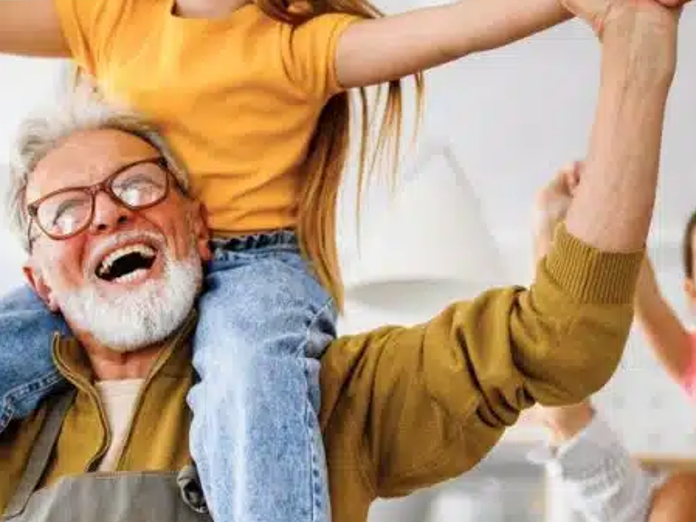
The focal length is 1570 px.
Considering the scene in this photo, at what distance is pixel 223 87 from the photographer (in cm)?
131

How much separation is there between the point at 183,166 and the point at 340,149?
0.14 meters

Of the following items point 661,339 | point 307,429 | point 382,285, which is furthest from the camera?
point 382,285

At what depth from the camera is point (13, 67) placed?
4.45m

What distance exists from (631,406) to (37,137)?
13.9 feet

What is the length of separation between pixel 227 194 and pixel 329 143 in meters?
0.11

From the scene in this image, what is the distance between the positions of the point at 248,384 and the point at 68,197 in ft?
0.87

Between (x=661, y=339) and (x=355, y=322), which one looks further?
(x=355, y=322)

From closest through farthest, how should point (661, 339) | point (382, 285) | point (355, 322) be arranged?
1. point (661, 339)
2. point (382, 285)
3. point (355, 322)

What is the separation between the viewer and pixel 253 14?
134cm

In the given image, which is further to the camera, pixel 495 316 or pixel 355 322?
pixel 355 322

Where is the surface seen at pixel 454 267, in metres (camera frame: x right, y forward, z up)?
(0.20, 2.85, -0.01)

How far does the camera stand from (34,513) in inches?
47.5

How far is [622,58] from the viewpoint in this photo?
1121 mm

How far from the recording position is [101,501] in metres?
1.19

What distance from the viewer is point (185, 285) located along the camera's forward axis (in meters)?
1.29

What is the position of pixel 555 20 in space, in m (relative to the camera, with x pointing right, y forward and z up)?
(0.15, 1.14, 0.18)

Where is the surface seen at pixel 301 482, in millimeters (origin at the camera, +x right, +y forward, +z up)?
(-33, 1131, -160)

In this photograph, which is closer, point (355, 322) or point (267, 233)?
point (267, 233)

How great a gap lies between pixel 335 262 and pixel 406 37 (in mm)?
247

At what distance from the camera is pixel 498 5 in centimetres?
115

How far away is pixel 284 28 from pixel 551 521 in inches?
163

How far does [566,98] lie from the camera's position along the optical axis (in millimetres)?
4239
